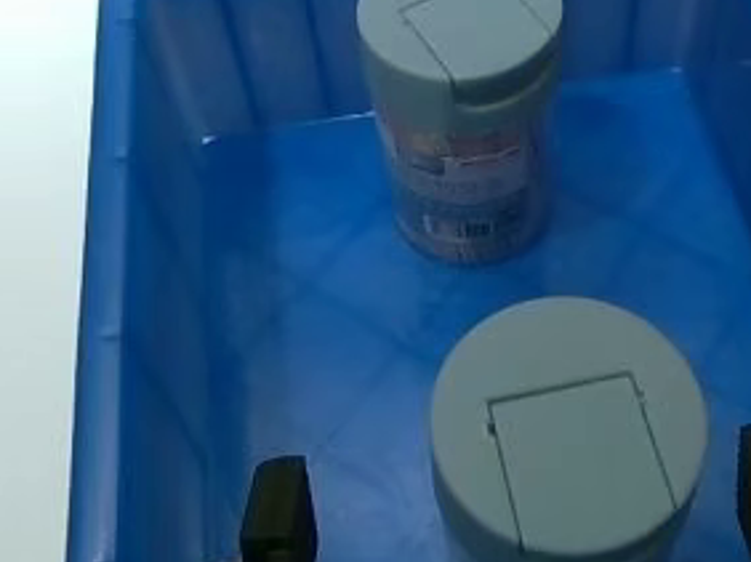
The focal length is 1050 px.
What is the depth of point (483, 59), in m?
0.230
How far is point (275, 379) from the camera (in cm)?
27.0
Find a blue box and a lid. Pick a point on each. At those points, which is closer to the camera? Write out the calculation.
Blue box: at (259, 318), depth ≈ 28.1 cm
Lid: at (456, 11), depth ≈ 23.9 cm
Compare the depths: 23.9 < 28.1
Answer: lid
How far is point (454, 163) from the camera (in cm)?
25.1
